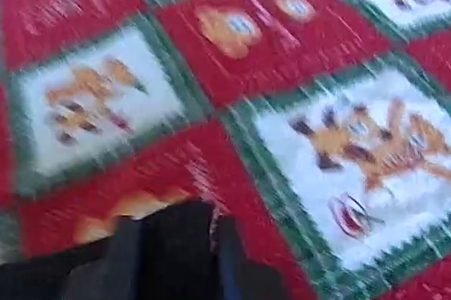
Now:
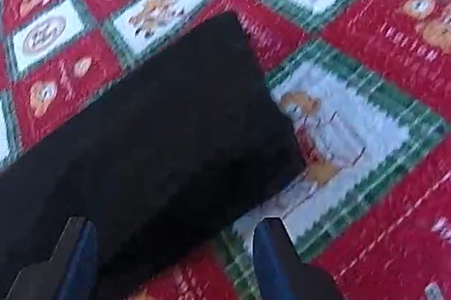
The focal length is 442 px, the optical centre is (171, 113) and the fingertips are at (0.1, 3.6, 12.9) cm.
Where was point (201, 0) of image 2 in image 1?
[161, 118]
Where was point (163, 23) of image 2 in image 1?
[94, 130]
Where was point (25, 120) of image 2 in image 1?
out of view
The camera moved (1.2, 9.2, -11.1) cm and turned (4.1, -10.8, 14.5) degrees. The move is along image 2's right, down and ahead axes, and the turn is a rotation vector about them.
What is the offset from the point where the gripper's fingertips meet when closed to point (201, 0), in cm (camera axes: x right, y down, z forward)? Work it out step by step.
Same point in image 1: (161, 118)
Lens distortion: small
Corrected for the turn = (161, 118) rotated by (-4.1, 10.8, -14.5) degrees = (250, 142)
Shift in y = 142 - 0 = 142 px
Pixels from centre = 142 - 113 = 29 px
Depth = (focal length × move down - pixels from centre × move ahead) / shift = (442 × 9.2 - 29 × (-11.1)) / 142 = (4066.4 - (-321.9)) / 142 = 4388.3 / 142 = 30.9 cm
Right of the camera ≈ 2.2 cm
Down from the camera ≈ -8.2 cm
Offset = (right, down, depth) - fingertips = (2.2, -8.2, 30.9) - (0.1, 3.6, 12.9) = (2.1, -11.8, 18.0) cm
Between the fingers? no
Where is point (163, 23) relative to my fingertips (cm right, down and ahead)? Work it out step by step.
Same point in image 1: (94, 130)
Lens distortion: small
Corrected for the turn = (94, 130) rotated by (-4.1, 10.8, -14.5) degrees = (188, 169)
Shift in y = 169 - 23 = 146 px
Pixels from centre = 169 - 113 = 56 px
Depth = (focal length × move down - pixels from centre × move ahead) / shift = (442 × 9.2 - 56 × (-11.1)) / 146 = (4066.4 - (-621.6)) / 146 = 4688 / 146 = 32.1 cm
Right of the camera = (x - centre x) × depth / focal length = (163 - 171) × 32.1 / 442 = -0.6 cm
Down from the camera = (y - centre y) × depth / focal length = (23 - 113) × 32.1 / 442 = -6.5 cm
Offset = (right, down, depth) - fingertips = (-0.6, -6.5, 32.1) - (0.1, 3.6, 12.9) = (-0.7, -10.1, 19.2) cm
Between the fingers? no
